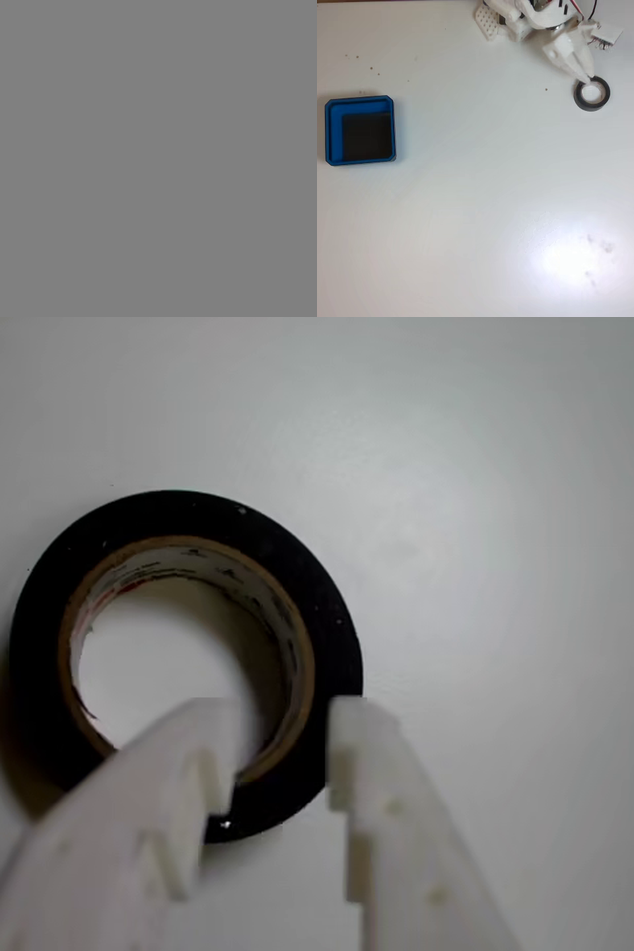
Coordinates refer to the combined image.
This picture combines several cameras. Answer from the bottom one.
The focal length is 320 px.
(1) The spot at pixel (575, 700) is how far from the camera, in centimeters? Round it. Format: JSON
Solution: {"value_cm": 22}
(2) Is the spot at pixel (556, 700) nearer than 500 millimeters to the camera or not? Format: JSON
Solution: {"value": true}
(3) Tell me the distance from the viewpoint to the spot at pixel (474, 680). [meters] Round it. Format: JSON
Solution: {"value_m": 0.20}
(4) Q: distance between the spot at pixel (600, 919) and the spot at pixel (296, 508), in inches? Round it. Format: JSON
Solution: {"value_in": 12}
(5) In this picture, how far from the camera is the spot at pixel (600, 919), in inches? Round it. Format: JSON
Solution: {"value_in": 8}
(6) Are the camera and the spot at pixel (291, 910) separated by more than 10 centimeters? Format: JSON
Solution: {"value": true}
